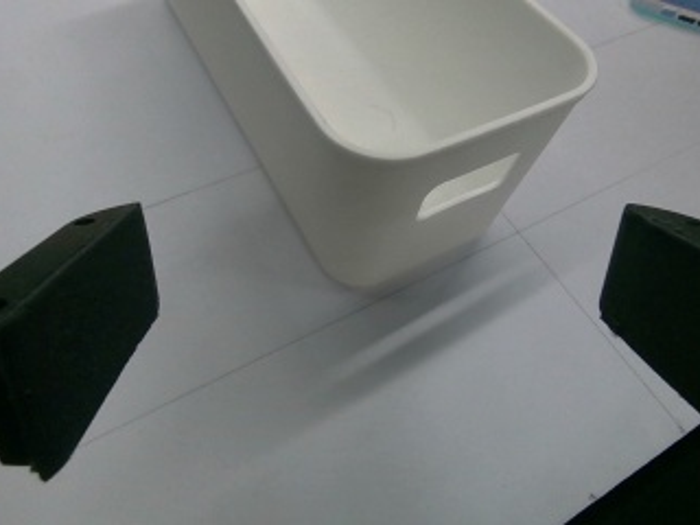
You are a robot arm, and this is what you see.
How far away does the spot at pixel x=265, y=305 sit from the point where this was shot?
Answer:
0.20 meters
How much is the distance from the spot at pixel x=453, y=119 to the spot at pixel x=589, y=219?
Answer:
0.09 meters
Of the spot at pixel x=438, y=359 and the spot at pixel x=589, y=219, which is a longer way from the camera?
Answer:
The spot at pixel x=589, y=219
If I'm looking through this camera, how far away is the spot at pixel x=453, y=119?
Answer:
0.23 meters
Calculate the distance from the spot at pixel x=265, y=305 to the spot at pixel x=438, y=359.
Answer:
0.08 meters
